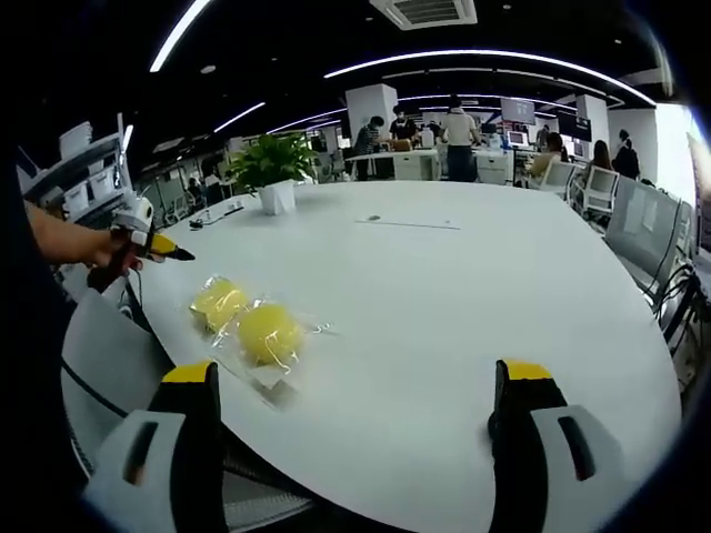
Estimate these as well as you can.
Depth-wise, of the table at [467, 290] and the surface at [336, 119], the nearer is the table at [467, 290].
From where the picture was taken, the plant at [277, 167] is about 78.8cm away.
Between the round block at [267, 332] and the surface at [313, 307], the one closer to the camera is the round block at [267, 332].
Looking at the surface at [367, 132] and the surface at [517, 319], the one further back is the surface at [367, 132].
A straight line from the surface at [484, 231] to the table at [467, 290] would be 24.9cm long.
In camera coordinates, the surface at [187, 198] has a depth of 496.4cm.
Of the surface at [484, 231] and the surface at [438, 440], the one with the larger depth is the surface at [484, 231].
